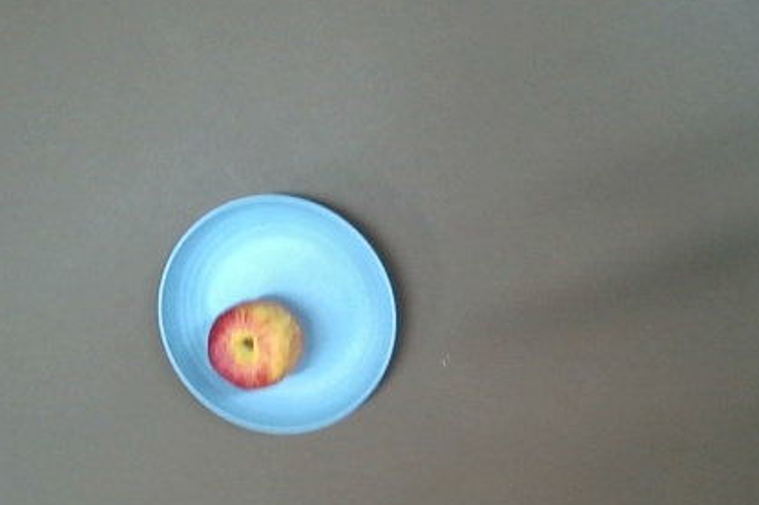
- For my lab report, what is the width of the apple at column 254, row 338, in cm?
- My estimate is 7 cm.
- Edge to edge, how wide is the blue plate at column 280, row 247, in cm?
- It's about 20 cm across.
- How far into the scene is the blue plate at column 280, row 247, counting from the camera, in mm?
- It's roughly 591 mm from the lens.
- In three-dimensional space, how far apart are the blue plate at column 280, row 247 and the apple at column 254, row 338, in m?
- roughly 0.09 m
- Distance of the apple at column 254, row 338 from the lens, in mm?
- Around 553 mm.
